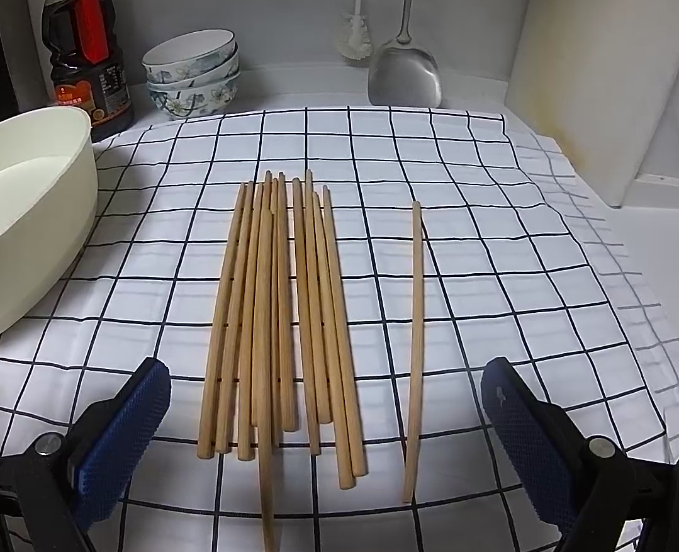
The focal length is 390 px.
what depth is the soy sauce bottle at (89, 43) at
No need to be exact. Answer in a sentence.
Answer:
I'd say 314 millimetres.
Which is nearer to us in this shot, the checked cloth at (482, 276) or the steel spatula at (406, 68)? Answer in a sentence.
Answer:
The checked cloth is in front.
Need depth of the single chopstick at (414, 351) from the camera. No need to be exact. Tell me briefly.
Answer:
Roughly 228 millimetres.
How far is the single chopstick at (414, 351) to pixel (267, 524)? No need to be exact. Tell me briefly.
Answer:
Looks like 130 millimetres.
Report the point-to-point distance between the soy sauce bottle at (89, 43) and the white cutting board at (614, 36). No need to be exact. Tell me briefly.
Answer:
591 millimetres or so.
